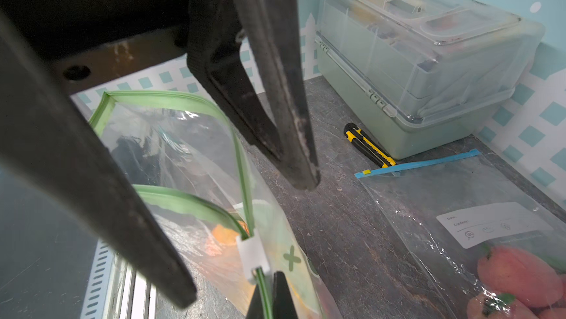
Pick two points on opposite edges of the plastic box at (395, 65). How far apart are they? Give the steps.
Physical size ≈ 42.4 cm
Edge pixels: (316, 39), (500, 101)
Size in the image = √((500 − 316)² + (101 − 39)²) = 194 px
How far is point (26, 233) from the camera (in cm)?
47.6
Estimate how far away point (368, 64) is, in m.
0.453
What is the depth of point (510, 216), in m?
0.324
